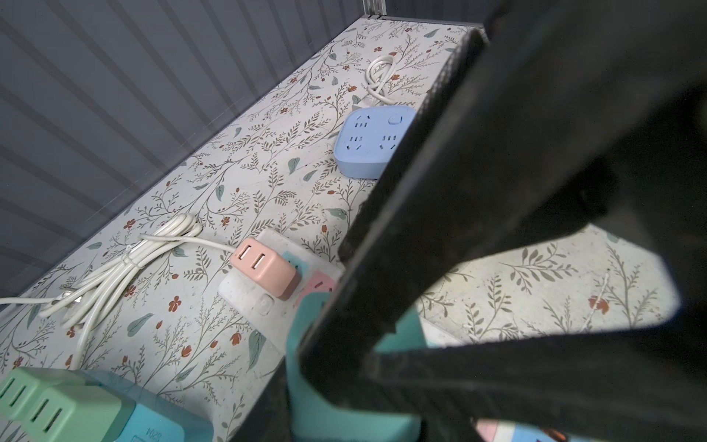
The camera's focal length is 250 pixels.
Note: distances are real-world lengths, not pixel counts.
[request] Could you work out the distance between the point at [84, 259] and the point at [152, 363]?
[reply] 243mm
[request] closer to camera: the point at [566, 215] or the point at [295, 259]?
[reply] the point at [566, 215]
[request] What's the depth of the point at [289, 209] in this frame?
[reply] 319mm
[request] Find the real distance, not the image one, between the point at [398, 425] and the point at [566, 215].
[reply] 80mm
[request] What's the distance from my viewpoint to the point at [152, 363]?
[reply] 254mm
[request] Report the depth value at the point at [84, 259].
[reply] 370mm
[request] For this photo, is the point at [398, 425] or the point at [396, 92] closer to the camera?
[reply] the point at [398, 425]
